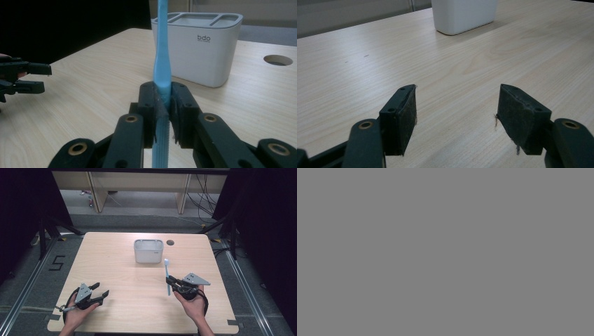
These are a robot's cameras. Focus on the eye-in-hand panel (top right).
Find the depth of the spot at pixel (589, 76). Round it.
20 centimetres.
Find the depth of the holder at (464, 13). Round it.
29 centimetres.
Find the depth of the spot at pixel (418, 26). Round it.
37 centimetres.
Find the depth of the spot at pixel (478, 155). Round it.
12 centimetres.
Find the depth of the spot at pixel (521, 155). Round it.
12 centimetres.
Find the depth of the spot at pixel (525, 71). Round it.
21 centimetres.
